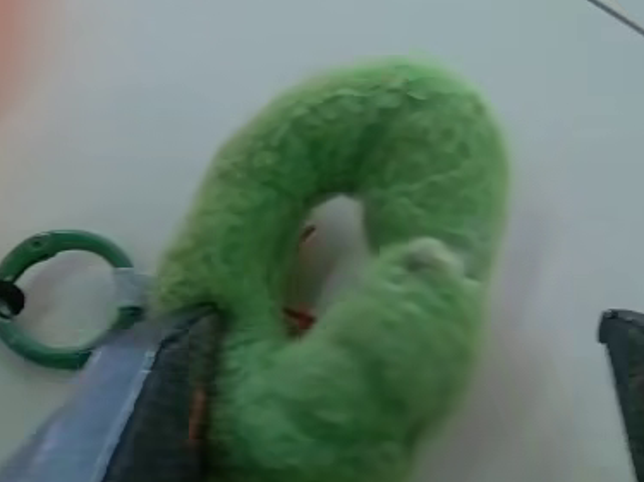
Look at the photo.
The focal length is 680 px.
Operator: Depth to the point at (x=69, y=40), please.
Robot: 14.8 centimetres
Operator: For this image, is the point at (x=407, y=424) less than 4.7 centimetres away from the camera? True or false?
Robot: false
Operator: Say the depth of the point at (x=239, y=366).
Robot: 9.3 centimetres
Operator: What distance separates the point at (x=251, y=280) from the camera?
Robot: 10.1 centimetres
Operator: please estimate depth for the point at (x=260, y=277)
Robot: 10.2 centimetres
